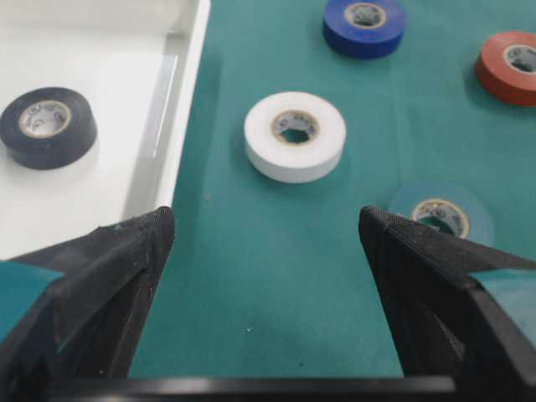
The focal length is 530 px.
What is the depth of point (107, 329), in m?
0.132
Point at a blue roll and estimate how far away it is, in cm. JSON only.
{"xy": [362, 29], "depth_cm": 46.8}
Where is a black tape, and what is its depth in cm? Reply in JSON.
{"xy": [56, 110], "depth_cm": 40.4}
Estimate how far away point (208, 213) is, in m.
0.377
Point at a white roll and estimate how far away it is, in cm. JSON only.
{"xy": [304, 158], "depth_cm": 38.4}
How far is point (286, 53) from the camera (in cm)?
47.5
